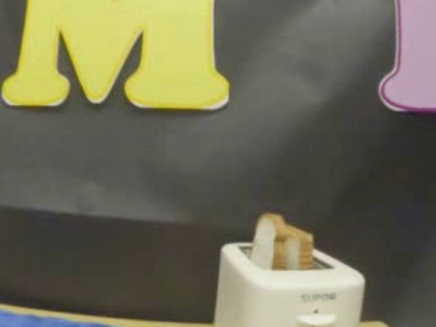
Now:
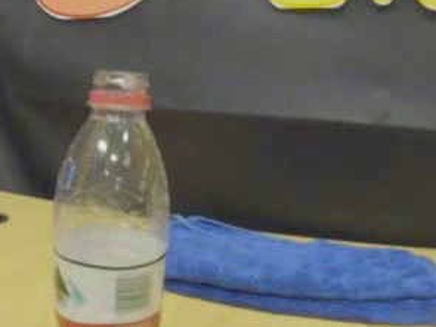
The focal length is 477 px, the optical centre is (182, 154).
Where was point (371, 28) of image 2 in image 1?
[86, 124]
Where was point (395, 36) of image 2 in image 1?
[106, 131]
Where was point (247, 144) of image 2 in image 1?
out of view
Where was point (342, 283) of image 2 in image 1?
out of view
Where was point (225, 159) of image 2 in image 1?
out of view
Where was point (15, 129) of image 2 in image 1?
out of view
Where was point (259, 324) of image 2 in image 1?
out of view
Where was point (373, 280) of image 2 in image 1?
out of view
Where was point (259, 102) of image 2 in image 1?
out of view
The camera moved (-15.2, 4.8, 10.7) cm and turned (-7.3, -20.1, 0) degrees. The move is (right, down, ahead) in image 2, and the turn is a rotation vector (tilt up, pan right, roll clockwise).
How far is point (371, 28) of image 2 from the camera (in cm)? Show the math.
Match in image 1: (86, 124)
Lens distortion: too large to triangulate
Depth by eye ≈ 56.4 cm
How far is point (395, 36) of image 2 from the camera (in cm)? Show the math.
Match in image 1: (106, 131)
Lens distortion: too large to triangulate
Depth by eye ≈ 54.9 cm
